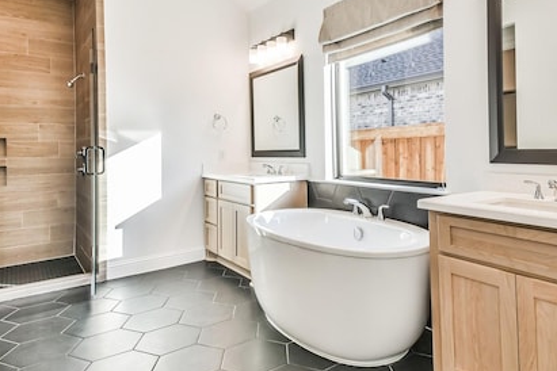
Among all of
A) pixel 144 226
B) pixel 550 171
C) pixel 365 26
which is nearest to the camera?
pixel 550 171

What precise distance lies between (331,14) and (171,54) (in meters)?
1.66

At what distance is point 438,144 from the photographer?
2.39 m

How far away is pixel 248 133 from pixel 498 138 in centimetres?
279

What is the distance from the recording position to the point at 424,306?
78.5 inches

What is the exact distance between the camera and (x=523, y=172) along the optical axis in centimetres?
182

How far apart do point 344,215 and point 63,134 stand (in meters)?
3.26

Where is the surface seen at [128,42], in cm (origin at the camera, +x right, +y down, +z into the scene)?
(-133, -129, 360)

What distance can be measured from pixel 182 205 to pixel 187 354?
1869 mm

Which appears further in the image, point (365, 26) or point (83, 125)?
point (83, 125)

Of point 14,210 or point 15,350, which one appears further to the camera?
point 14,210

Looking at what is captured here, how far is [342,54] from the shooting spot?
9.88 feet

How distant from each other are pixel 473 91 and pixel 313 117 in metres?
1.53

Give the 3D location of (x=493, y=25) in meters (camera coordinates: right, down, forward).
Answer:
(1.12, -0.83, 1.87)

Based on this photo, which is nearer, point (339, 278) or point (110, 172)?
point (339, 278)

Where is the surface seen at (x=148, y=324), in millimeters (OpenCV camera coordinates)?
(-814, 879, 2715)

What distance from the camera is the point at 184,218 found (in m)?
3.98

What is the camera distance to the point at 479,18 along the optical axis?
77.1 inches

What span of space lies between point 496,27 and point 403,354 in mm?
1771

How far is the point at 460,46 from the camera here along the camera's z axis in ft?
6.78

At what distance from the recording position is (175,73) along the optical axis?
3846 millimetres

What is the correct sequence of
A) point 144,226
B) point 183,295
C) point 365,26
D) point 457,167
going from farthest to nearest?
1. point 144,226
2. point 183,295
3. point 365,26
4. point 457,167

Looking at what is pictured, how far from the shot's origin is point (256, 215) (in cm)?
274
